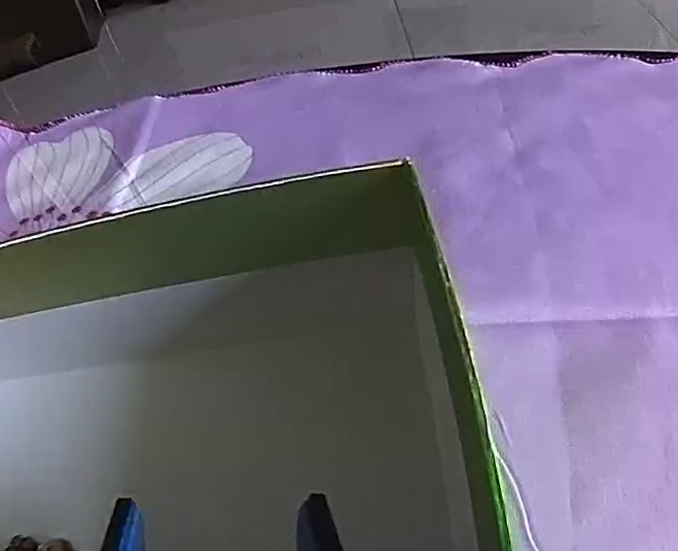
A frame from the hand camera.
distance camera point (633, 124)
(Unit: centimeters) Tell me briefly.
The estimated depth of point (633, 124) from the camera is 30.5 centimeters.

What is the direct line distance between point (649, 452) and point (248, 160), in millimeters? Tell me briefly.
The estimated distance from point (248, 160) to point (649, 452) is 229 millimeters.

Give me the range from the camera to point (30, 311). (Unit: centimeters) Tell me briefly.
The camera sees point (30, 311) at a depth of 20.9 centimeters.

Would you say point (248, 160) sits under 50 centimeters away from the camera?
Yes

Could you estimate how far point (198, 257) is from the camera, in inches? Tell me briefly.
Point (198, 257) appears at a camera distance of 7.9 inches.

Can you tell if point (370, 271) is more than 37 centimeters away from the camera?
No

